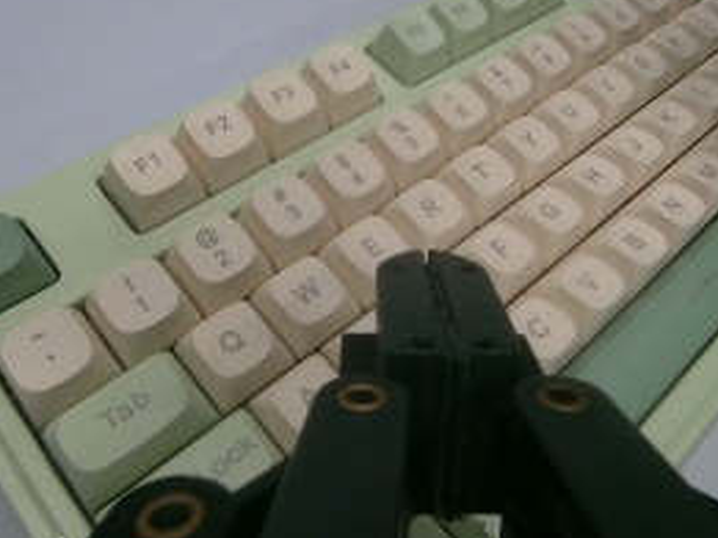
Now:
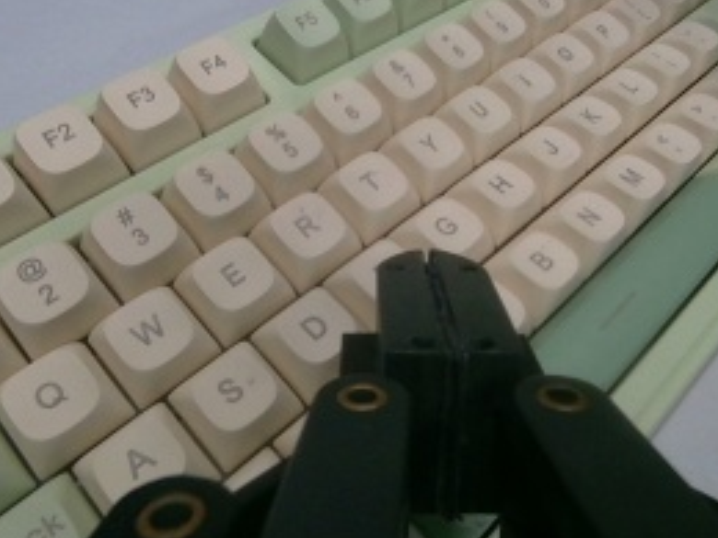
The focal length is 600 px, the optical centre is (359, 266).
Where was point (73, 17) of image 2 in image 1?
[184, 26]
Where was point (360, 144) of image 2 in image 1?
[468, 139]
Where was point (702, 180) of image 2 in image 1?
out of view
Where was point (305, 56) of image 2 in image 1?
[415, 61]
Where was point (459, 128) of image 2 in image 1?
[554, 126]
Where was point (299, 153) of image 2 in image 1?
[420, 144]
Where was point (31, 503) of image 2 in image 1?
[222, 428]
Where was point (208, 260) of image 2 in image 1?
[350, 234]
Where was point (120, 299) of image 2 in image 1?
[274, 265]
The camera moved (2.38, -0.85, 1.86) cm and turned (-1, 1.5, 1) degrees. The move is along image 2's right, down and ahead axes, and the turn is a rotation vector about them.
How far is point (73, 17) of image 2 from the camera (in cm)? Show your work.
Same point in image 1: (184, 26)
Lens distortion: small
With the camera's turn undone = (184, 26) rotated by (1, -1.5, -1) degrees = (161, 15)
Disparity in x = 161 − 73 = 88 px
Pixels from centre = 161 − 359 = -198 px
Depth = (focal length × move right − pixels from centre × move ahead) ÷ disparity = (600 × 2.38 − (-198) × 1.86) ÷ 88 = (1428 − (-368.28)) ÷ 88 = 1796.28 ÷ 88 = 20.4 cm
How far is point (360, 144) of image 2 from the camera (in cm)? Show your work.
Same point in image 1: (468, 139)
Lens distortion: small
With the camera's turn undone = (468, 139) rotated by (1, -1.5, -1) degrees = (450, 127)
Disparity in x = 450 − 360 = 90 px
Pixels from centre = 450 − 359 = 91 px
Depth = (focal length × move right − pixels from centre × move ahead) ÷ disparity = (600 × 2.38 − 91 × 1.86) ÷ 90 = (1428 − 169.26) ÷ 90 = 1258.74 ÷ 90 = 14.0 cm
